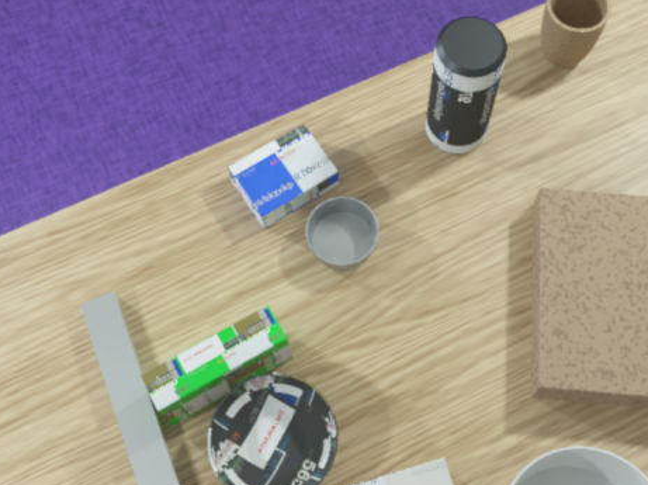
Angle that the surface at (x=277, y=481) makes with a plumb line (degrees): 52
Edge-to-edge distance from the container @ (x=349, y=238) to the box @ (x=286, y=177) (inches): 0.6
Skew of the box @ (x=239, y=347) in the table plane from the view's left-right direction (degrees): 30
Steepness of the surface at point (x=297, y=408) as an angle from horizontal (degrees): 40
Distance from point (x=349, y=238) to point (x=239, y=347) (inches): 5.6
